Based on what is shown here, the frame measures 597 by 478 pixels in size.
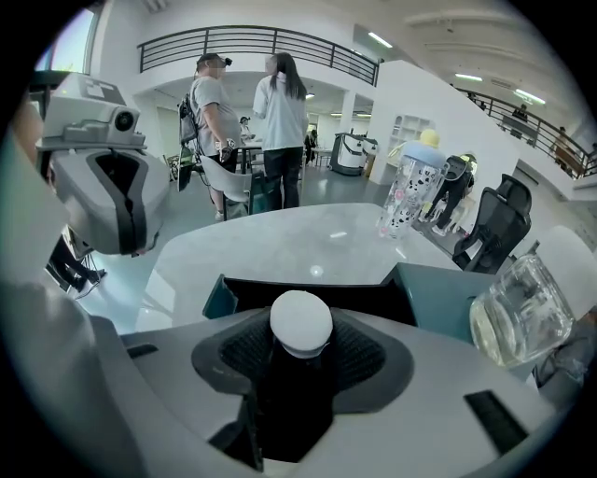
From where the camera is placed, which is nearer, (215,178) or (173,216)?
(215,178)

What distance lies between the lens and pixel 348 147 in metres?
2.93

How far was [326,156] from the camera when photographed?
3506 millimetres

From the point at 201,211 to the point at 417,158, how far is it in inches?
82.39

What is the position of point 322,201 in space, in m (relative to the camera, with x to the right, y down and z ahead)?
(0.315, -0.609, 2.116)

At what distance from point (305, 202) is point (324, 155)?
2290 mm

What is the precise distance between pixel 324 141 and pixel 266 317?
4.83 meters

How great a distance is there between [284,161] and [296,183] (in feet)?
0.83

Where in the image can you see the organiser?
[438,300]

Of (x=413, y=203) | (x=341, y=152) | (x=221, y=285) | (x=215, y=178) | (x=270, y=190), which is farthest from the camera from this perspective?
(x=341, y=152)

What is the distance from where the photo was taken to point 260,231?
0.985ft

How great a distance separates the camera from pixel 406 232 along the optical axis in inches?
10.74

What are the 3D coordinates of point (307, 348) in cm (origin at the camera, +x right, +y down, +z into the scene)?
(0.4, 7.1, 7.9)

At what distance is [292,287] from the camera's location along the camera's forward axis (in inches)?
4.90

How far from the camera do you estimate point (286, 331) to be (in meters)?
0.09

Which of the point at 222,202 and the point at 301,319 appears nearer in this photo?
the point at 301,319

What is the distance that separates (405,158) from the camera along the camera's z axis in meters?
0.20

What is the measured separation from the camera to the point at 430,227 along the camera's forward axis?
6.311 ft
